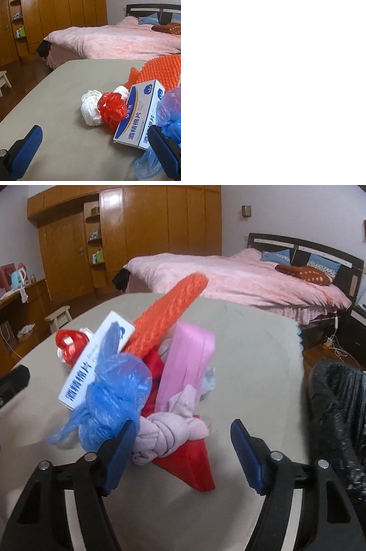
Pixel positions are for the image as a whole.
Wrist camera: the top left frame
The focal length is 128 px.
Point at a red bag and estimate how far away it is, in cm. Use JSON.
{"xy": [111, 109], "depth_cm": 18.9}
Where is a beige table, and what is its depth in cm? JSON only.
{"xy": [63, 84], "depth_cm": 40.6}
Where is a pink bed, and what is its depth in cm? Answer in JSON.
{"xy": [122, 42], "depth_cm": 77.1}
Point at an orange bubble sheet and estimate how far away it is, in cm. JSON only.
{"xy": [159, 71], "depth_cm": 23.4}
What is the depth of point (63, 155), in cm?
19.1
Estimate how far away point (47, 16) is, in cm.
252.6
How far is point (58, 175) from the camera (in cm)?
15.9
